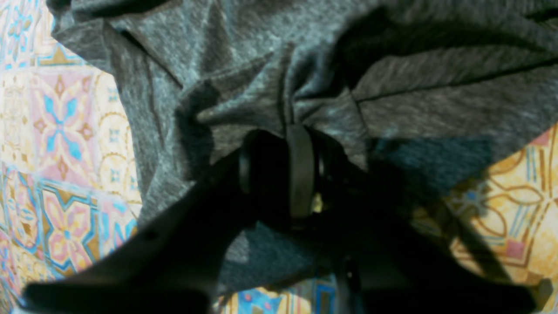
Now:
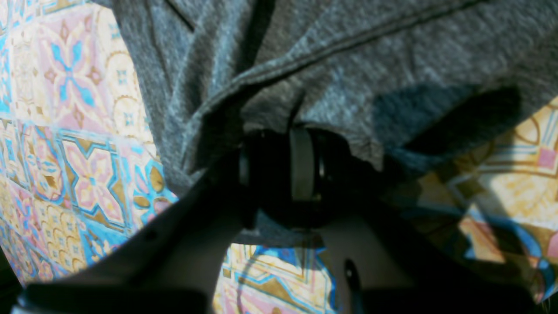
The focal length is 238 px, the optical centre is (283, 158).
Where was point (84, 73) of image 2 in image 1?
[76, 129]
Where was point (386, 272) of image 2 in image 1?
on the gripper
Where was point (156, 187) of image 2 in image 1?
hidden
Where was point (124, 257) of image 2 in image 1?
on the gripper
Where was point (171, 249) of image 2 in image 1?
on the gripper
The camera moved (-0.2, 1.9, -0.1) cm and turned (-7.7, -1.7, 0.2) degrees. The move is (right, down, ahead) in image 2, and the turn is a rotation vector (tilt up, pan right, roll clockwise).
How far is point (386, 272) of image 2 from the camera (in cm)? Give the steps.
Match in image 1: it moves with the camera, so can't triangulate
Estimated depth ≈ 5.8 cm
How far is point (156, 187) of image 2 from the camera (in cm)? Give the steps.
Match in image 1: hidden, so can't triangulate
Estimated depth ≈ 17.9 cm
